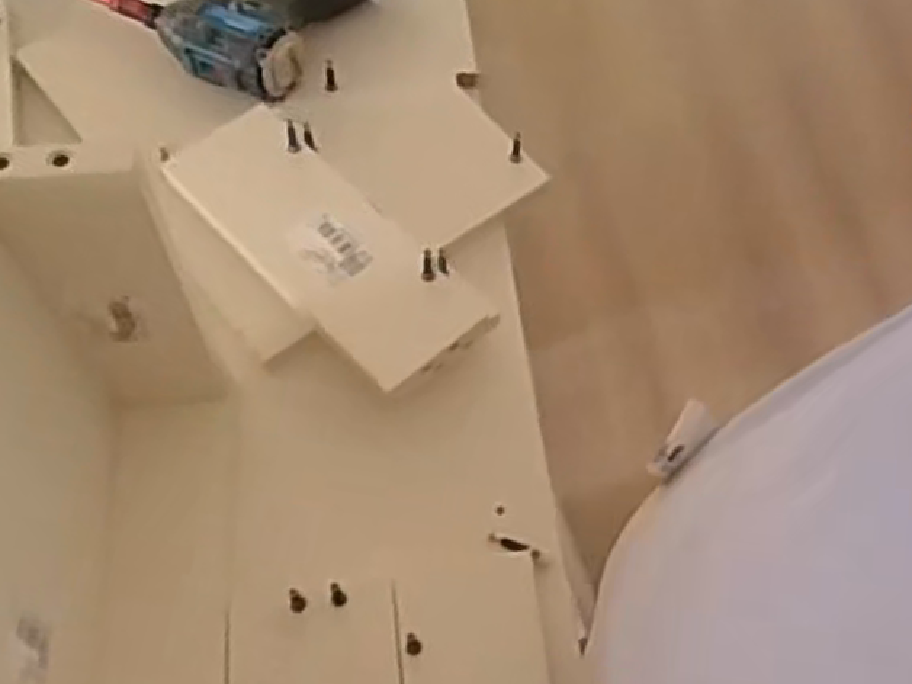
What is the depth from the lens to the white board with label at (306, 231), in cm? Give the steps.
Edges: (206, 136), (444, 354)
Real size across the line of sight ≈ 21.5 cm
Size in the image = √((444 - 206)² + (354 - 136)²) = 323 px
Focal length ≈ 1080 px
Distance from the camera = focal length · real size / size in the image = 1080 · 21.5 / 323 = 71.9 cm
